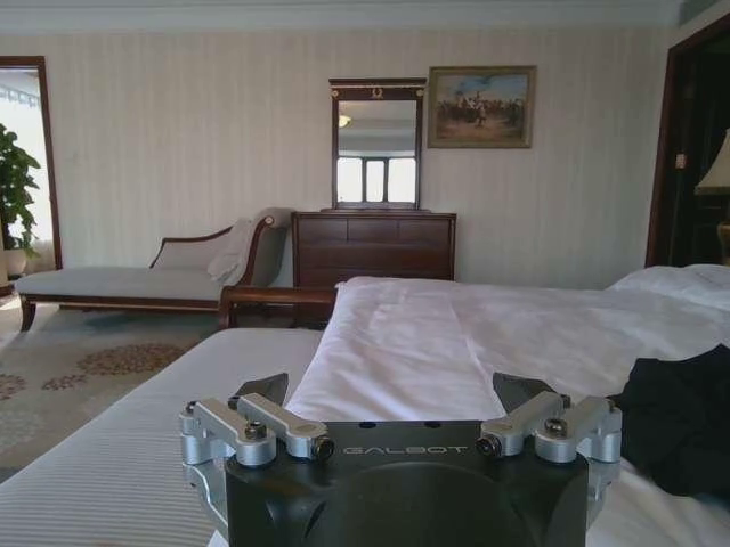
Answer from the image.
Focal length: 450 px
How do pixel <323, 170> and pixel <148, 286> compare, which is closer to the camera? Answer in a sentence.
Looking at pixel <323, 170> and pixel <148, 286>, the camera sits closer to pixel <148, 286>.
Give the depth of pixel <395, 132> relative to the camera. Use meters. Round it. Answer in a sentence.
Along the camera's viewing axis, pixel <395, 132> is 3.5 meters out.
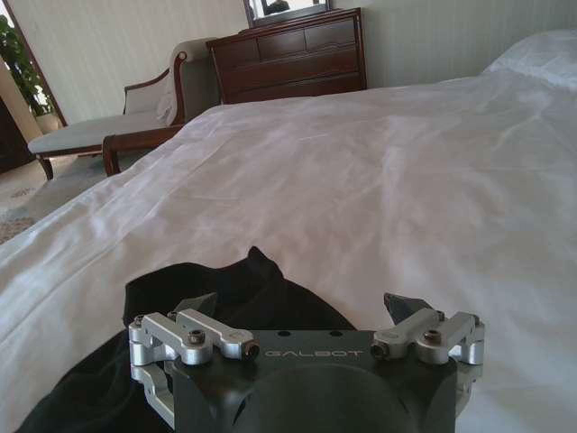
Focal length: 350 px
How do pixel <29, 219> and pixel <101, 410> compare, which is closer to the camera? Answer in a sentence.
Looking at pixel <29, 219> and pixel <101, 410>, the camera sits closer to pixel <101, 410>.
Give the depth of pixel <506, 174> relative to the camera. Use meters. Round it. Answer in a sentence.
Along the camera's viewing axis, pixel <506, 174> is 0.5 meters out.
